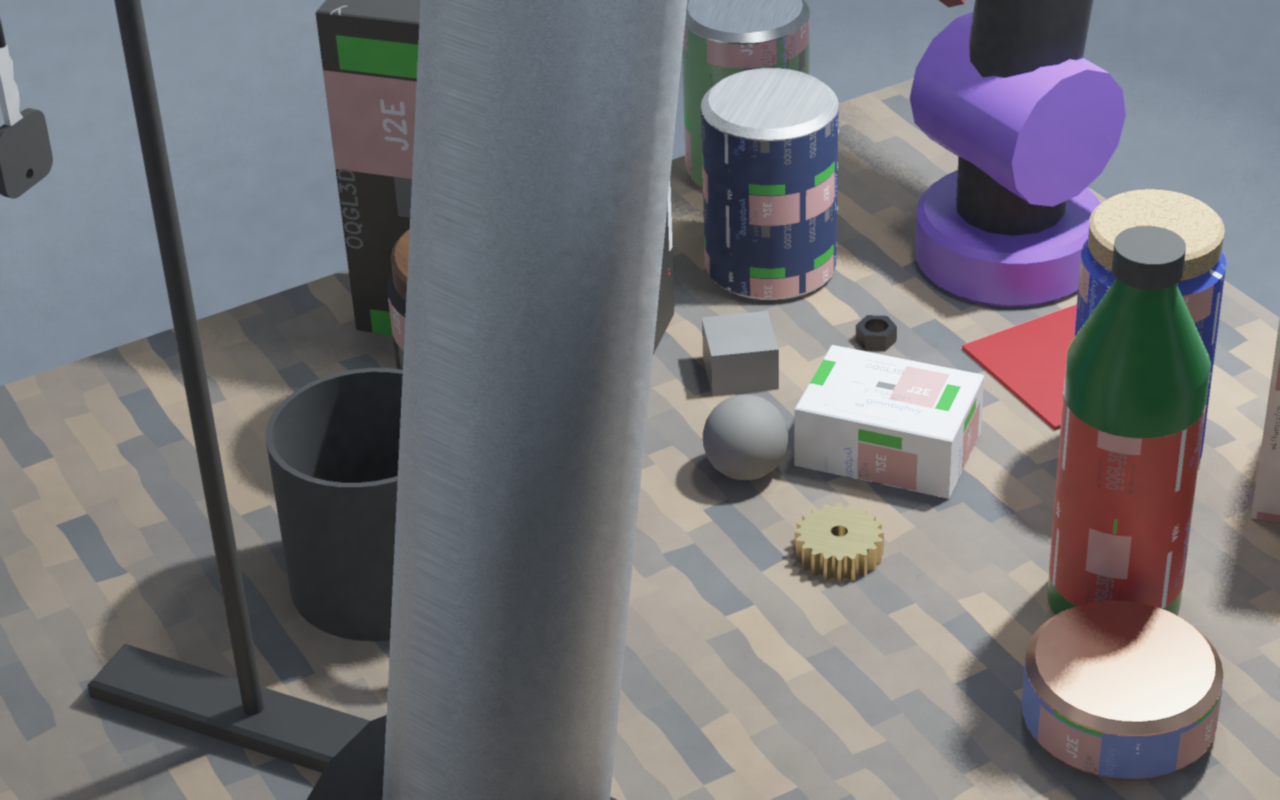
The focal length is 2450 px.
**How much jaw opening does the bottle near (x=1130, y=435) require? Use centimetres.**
I'd put it at 6.1 cm.

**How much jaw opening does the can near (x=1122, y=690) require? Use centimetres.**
I'd put it at 8.3 cm.

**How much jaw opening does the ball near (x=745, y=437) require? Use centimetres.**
I'd put it at 4.1 cm.

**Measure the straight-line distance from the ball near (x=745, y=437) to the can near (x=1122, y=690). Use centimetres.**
Approximately 24.3 cm.

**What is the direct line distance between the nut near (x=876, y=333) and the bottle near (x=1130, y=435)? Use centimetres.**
About 27.5 cm, straight-line.

